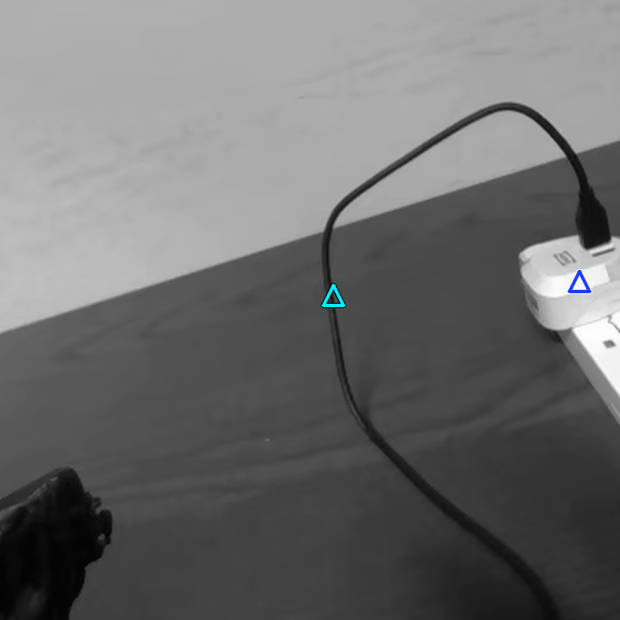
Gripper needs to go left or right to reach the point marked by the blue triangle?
Right.
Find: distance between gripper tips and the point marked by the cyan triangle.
15.5 inches.
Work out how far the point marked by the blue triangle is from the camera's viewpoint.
12.5 inches.
